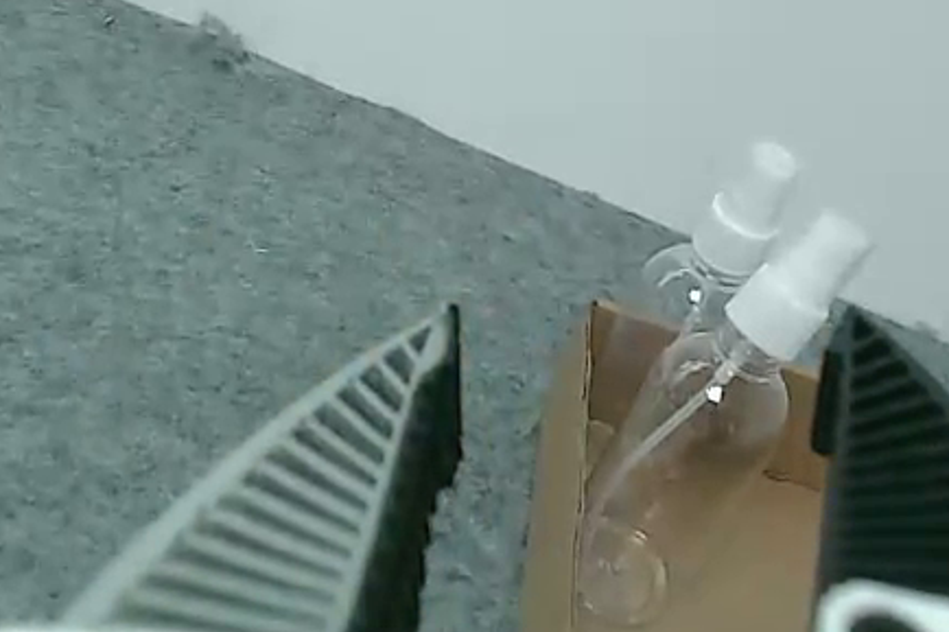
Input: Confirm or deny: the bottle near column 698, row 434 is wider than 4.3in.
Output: No
